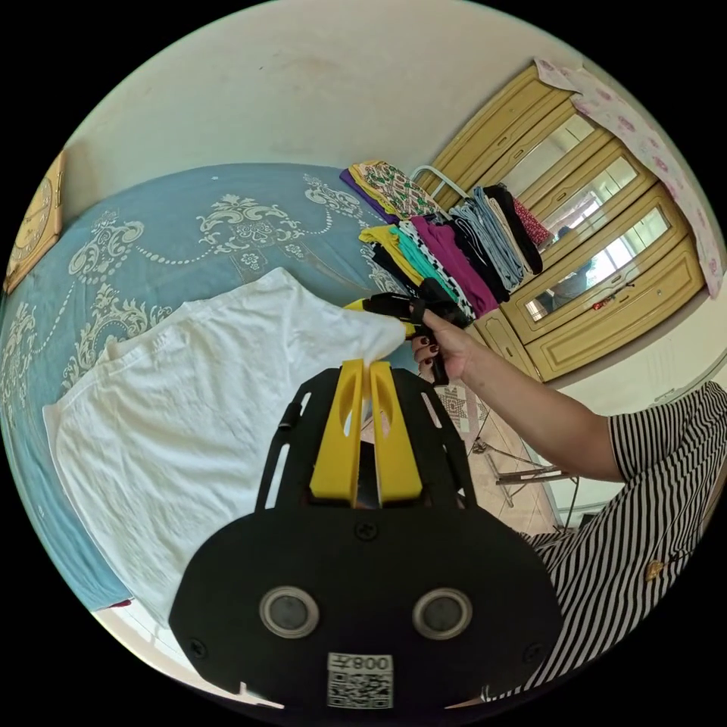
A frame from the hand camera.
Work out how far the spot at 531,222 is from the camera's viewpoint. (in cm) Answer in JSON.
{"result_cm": 88.2}
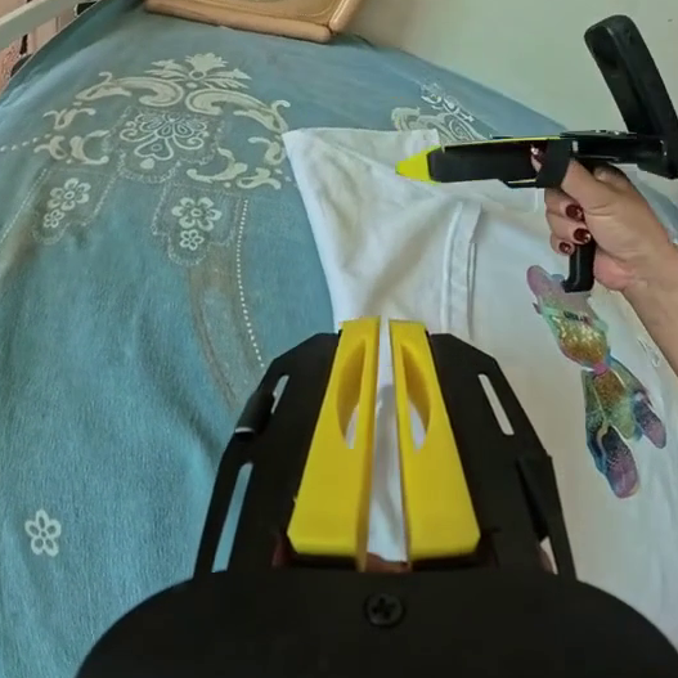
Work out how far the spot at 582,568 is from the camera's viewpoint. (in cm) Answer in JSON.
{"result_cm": 29.8}
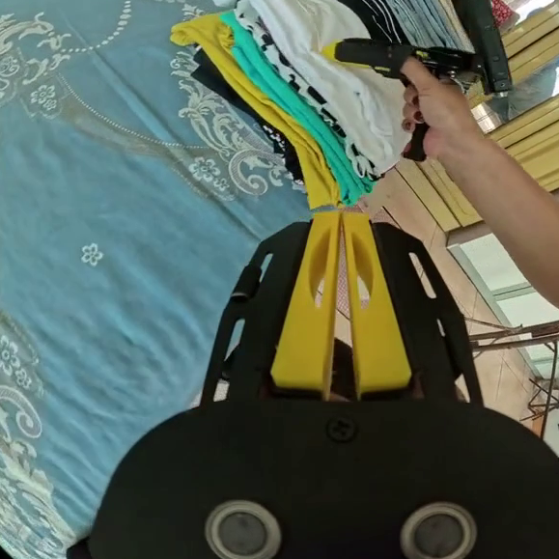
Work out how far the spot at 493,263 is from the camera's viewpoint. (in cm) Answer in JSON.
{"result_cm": 198.7}
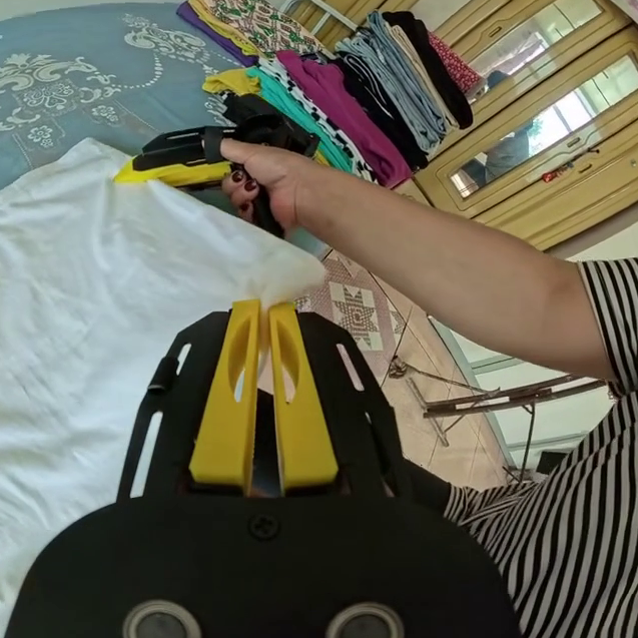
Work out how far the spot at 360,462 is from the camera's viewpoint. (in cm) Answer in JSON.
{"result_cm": 6.8}
